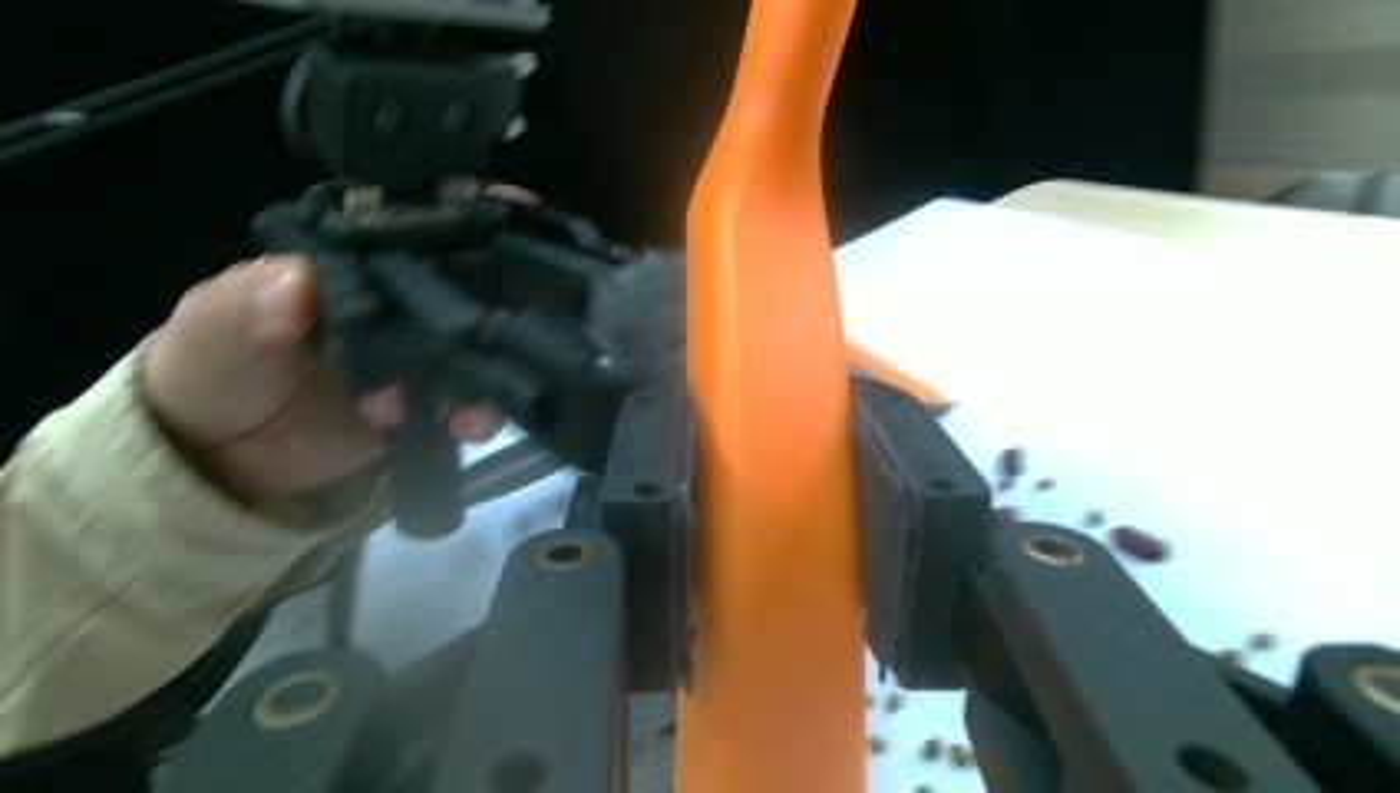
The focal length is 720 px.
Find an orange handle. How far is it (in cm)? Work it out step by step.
Pixel: (767, 411)
Opposite edges: (688, 396), (846, 396)
Span in the image = 846 - 688 = 158 px
Actual span ≈ 2.1 cm
Depth = focal length · actual span / span in the image = 720 · 2.1 / 158 = 9.6 cm
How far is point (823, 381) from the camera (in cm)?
9.2
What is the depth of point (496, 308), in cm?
20.8
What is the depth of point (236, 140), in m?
0.654
